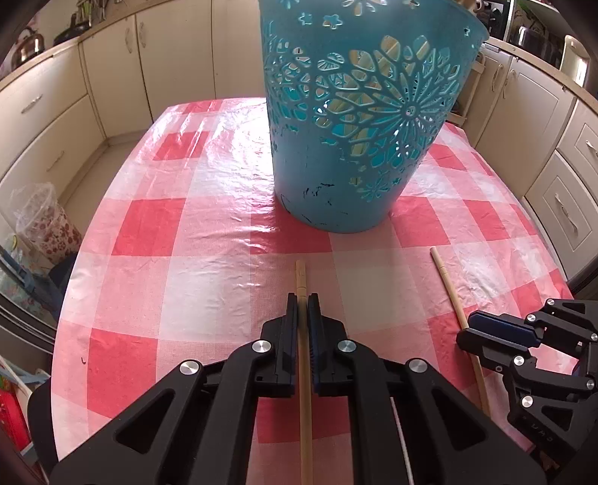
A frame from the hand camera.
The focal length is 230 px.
Seen from the camera, pixel [285, 403] lies at a depth of 10 cm.
Seen from the camera, pixel [400, 98] lies at a depth of 8 cm.
Seen from the camera, pixel [363, 248] lies at a depth of 16 cm.
Seen from the camera, pixel [252, 293] lies at a depth of 13 cm.
Seen from the camera, pixel [334, 275] lies at a depth of 15 cm.
Seen from the camera, pixel [387, 220] lies at a depth of 18 cm.
